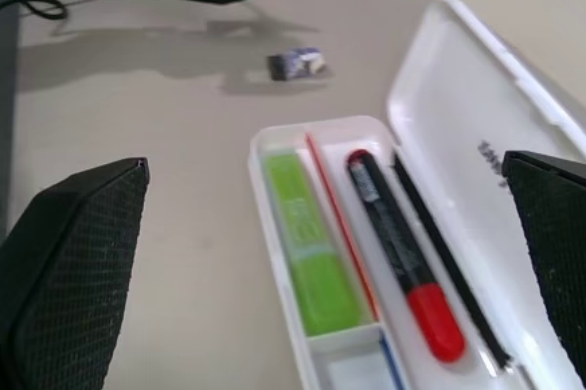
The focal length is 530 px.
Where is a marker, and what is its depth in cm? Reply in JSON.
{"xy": [425, 299], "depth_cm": 24.2}
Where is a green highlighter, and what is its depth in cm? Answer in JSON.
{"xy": [327, 300], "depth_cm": 24.5}
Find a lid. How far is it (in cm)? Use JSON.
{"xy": [468, 104], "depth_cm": 27.0}
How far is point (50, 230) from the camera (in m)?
0.066
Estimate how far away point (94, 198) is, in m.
0.075
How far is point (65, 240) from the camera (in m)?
0.065
